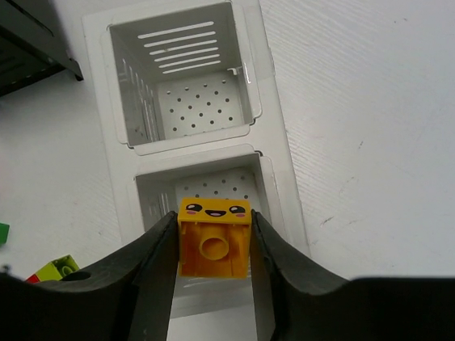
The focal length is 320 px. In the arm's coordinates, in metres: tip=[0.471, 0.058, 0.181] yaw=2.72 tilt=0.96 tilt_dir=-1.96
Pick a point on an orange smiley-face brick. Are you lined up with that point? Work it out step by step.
Orange smiley-face brick: at (212, 244)
Going straight down, the gripper lands at: (215, 219)
Error right in the image ≈ 0.000 m
Error up in the image ≈ -0.011 m
Image right, in the arm's axes = (cos(yaw), sin(yaw)) = (cos(2.72), sin(2.72)) = (-0.912, 0.409)
Image up, in the arm's axes = (-sin(yaw), cos(yaw)) = (-0.409, -0.912)
Move = error right × image right + error up × image up = 0.000 × (-0.912, 0.409) + (-0.011) × (-0.409, -0.912) = (0.004, 0.010) m
New position = tip + move = (0.471, 0.058) + (0.004, 0.010) = (0.475, 0.068) m
Distance to move = √(0.004² + 0.010²) = 0.011 m
Lined up (within 0.02 m)? 0.011 < 0.02, so yes
